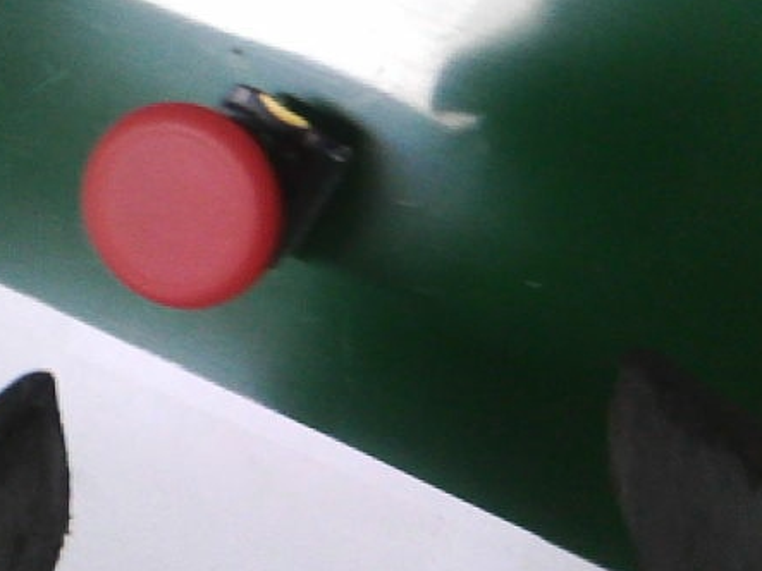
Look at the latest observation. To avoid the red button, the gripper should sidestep right.
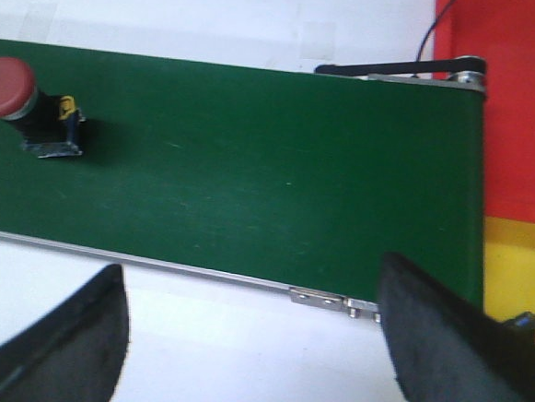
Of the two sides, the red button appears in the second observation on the left.
